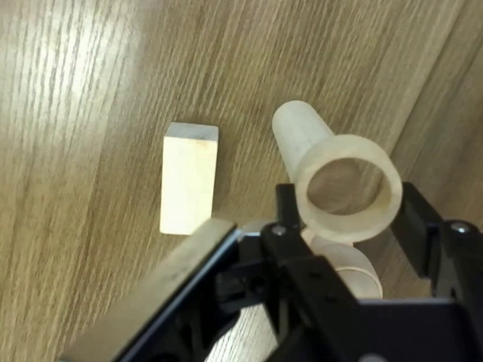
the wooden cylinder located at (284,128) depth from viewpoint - 223 mm
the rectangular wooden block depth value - 227 mm
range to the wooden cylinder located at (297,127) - 211 mm
